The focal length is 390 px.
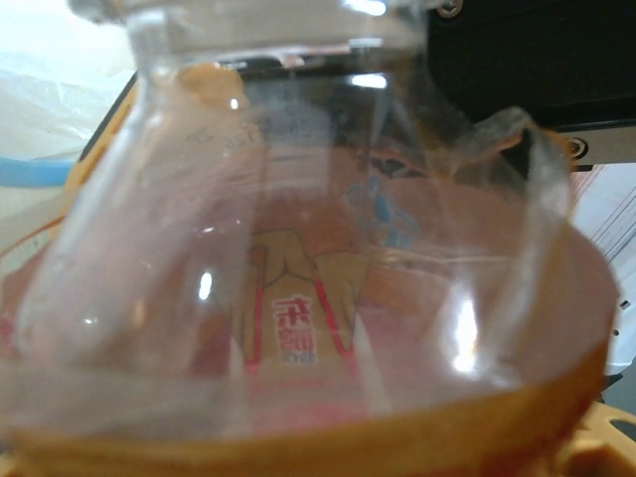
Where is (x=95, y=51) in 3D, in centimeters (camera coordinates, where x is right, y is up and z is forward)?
(-12.5, 10.6, 22.0)

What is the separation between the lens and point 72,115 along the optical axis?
0.226 metres

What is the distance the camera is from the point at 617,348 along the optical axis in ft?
1.202

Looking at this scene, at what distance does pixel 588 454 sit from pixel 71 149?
277 mm

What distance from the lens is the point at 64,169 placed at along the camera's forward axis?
0.249 m

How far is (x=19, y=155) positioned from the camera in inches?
9.46

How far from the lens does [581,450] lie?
2.22 inches

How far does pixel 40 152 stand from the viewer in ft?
0.781

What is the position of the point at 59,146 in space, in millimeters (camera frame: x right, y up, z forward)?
(-157, 55, 236)

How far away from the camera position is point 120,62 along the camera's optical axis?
225mm

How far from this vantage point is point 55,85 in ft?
0.714

